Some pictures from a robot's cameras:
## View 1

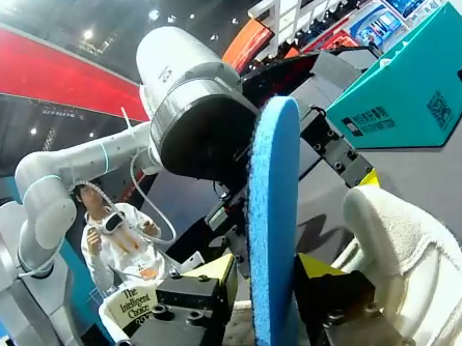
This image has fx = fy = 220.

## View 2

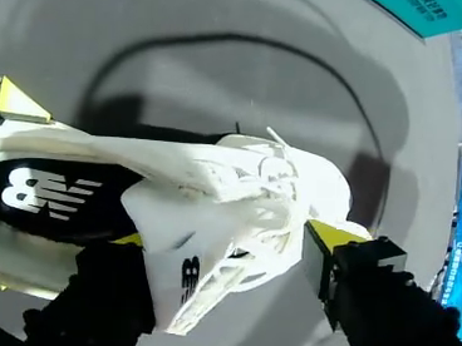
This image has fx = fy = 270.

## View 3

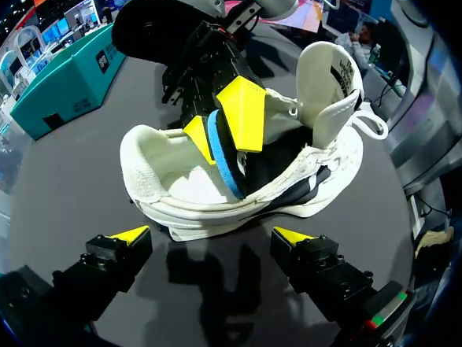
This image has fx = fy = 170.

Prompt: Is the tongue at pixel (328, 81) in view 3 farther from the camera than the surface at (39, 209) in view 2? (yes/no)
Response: no

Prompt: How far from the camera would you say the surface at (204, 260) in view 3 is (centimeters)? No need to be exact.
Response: approx. 16 centimeters

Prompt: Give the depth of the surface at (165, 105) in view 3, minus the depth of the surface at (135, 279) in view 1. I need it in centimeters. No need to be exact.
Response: -77 centimeters

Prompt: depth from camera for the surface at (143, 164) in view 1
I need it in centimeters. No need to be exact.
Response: approx. 66 centimeters

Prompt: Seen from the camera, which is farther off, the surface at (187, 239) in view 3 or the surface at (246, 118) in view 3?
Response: the surface at (187, 239) in view 3

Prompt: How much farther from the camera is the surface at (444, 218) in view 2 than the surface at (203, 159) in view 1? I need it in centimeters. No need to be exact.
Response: 37 centimeters

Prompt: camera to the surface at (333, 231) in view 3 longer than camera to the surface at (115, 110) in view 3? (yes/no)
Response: no

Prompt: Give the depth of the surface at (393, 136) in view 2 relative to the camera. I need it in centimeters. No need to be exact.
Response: approx. 34 centimeters

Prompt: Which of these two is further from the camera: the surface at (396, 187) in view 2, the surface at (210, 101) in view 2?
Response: the surface at (396, 187) in view 2

